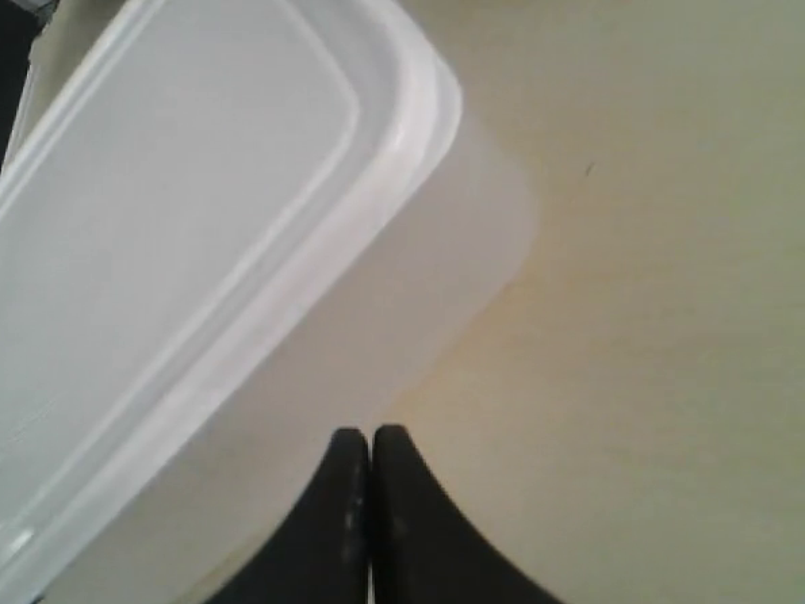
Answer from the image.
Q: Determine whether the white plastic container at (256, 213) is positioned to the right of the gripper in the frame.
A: No
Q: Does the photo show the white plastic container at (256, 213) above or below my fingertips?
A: The white plastic container at (256, 213) appears above the fingertips in the photo.
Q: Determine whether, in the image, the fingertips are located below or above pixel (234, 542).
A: In the image, the fingertips are above pixel (234, 542).
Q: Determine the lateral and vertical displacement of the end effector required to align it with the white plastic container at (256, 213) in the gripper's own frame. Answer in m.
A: It's 0.023 metres left and 0.039 metres up.
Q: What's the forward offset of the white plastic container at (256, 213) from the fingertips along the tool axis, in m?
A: It's 0.038 metres.
